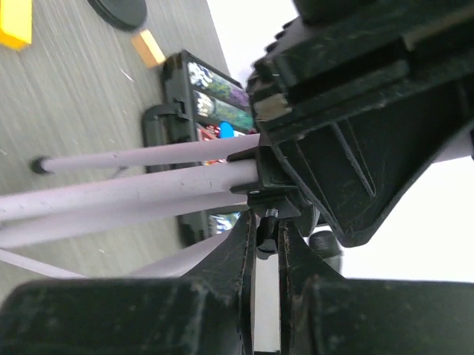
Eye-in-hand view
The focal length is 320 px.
The silver leg at (200, 180), left of the hand or right of it?
Answer:
left
From where this photo was taken, how far away is the silver leg at (200, 180) (centimeters)?
Answer:
~14.1 centimeters
